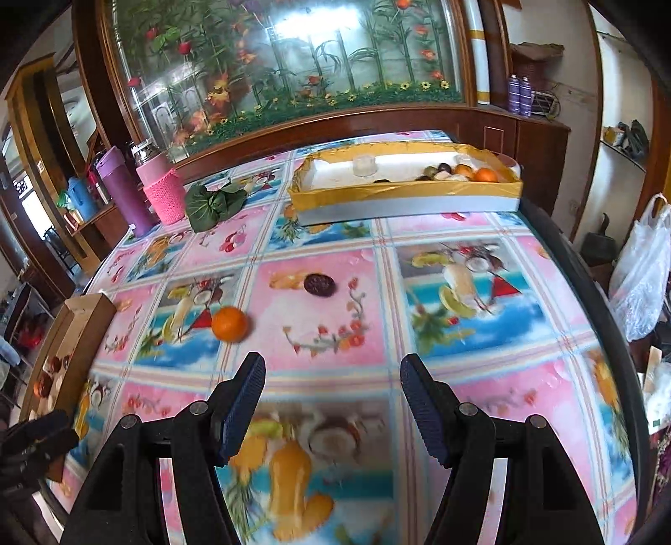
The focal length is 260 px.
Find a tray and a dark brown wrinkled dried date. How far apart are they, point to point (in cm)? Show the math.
Tray: at (327, 193), depth ≈ 27.0 cm
Dark brown wrinkled dried date: at (318, 284), depth ≈ 22.3 cm
Offset in the image plane ≈ 10.1 cm
Depth offset = 27.0 − 22.3 = 4.7 cm
Straight-line distance = √(offset in the image plane² + depth offset²) = √(10.1² + 4.7²) = 11.1 cm
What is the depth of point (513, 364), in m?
0.148
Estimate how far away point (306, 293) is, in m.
0.238
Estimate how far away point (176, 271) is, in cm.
31.6
